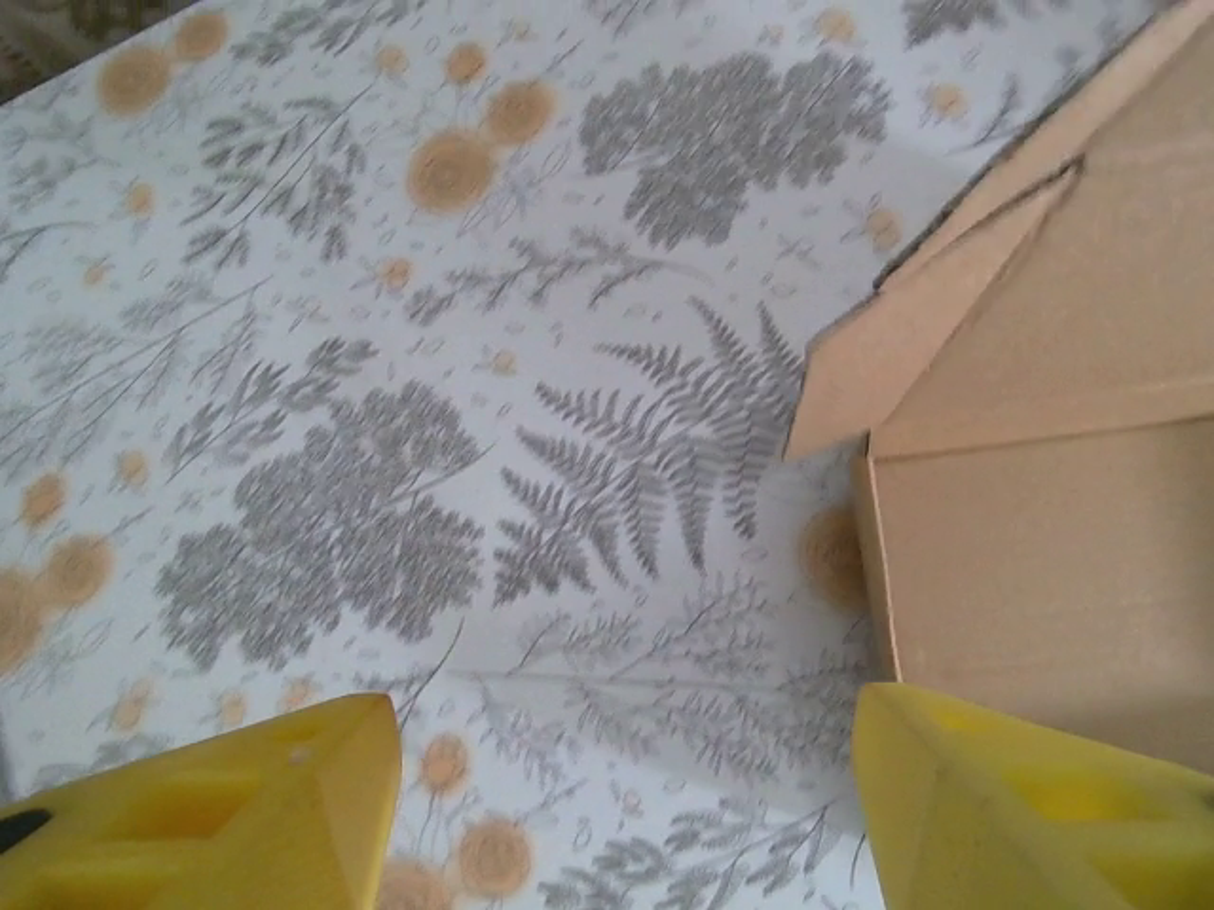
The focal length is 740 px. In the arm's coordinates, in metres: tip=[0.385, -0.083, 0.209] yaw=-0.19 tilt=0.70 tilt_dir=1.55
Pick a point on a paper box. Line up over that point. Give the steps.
Paper box: pixel (1059, 444)
Spot straight below the gripper: (695, 664)
Error right in the picture ~ 0.132 m
Error up in the picture ~ 0.074 m
Picture right, in the arm's axes = (cos(yaw), sin(yaw)) = (cos(-0.19), sin(-0.19)) = (0.982, -0.189)
Picture up, in the arm's axes = (-sin(yaw), cos(yaw)) = (0.189, 0.982)
Move = error right * picture right + error up * picture up = 0.132 * (0.982, -0.189) + 0.074 * (0.189, 0.982) = (0.144, 0.048) m
Goal = tip + move = (0.385, -0.083) + (0.144, 0.048) = (0.529, -0.035) m
Distance to move = sqrt(0.144**2 + 0.048**2) = 0.152 m
Lined up to begin with (within 0.02 m)? 0.152 >= 0.02, so no
